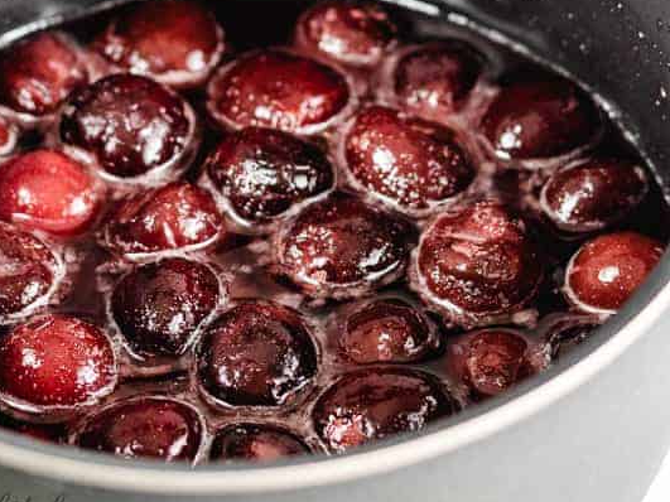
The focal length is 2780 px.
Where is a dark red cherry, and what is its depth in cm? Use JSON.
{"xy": [380, 405], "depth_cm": 42.5}
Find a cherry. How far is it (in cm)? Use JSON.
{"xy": [278, 92], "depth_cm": 48.9}
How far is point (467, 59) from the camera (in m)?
0.50
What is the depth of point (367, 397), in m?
0.43
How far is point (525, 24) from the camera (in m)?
0.51
